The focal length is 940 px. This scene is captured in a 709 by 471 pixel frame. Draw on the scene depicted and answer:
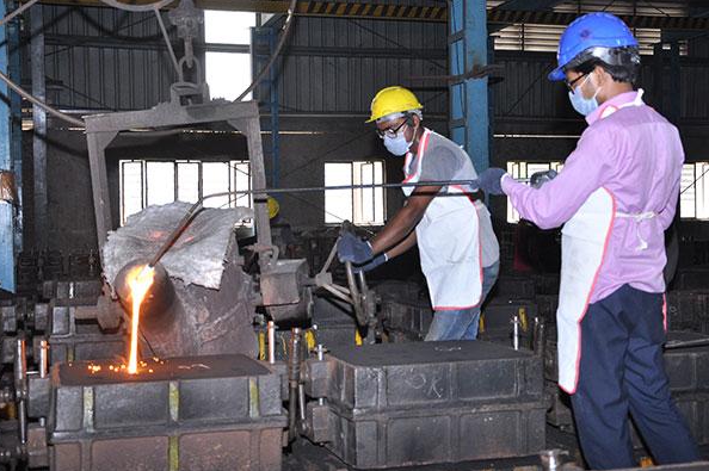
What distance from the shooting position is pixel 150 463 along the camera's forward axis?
342 centimetres

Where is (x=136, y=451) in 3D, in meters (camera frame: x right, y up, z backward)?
(-0.79, -0.78, -3.41)

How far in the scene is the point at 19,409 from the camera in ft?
12.5

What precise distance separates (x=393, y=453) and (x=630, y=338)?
102cm

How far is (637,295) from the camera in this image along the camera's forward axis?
3.47 meters

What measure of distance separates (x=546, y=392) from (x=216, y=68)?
16.0 metres

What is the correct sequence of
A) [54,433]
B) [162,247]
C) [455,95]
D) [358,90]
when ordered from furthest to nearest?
[358,90] → [455,95] → [162,247] → [54,433]

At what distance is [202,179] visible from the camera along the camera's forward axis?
64.1 ft

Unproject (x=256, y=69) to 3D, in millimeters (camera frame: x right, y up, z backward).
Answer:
(-1805, 3041, -17255)

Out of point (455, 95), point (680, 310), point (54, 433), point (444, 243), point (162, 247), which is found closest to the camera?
point (54, 433)

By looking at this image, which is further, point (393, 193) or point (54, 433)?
point (393, 193)

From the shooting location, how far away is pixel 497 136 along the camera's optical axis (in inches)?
833

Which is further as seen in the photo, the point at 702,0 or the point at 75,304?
the point at 702,0

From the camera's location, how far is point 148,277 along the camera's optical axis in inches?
156

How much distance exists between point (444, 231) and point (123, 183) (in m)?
15.1

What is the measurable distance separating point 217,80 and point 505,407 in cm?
1621

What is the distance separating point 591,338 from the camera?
341cm

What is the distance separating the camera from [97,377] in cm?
359

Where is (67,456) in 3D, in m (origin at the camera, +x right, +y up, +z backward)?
(-1.02, -0.79, -3.35)

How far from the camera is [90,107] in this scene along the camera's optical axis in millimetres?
18832

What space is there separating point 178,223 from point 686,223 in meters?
19.1

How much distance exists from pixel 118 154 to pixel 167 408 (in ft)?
53.3

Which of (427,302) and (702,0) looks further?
(702,0)
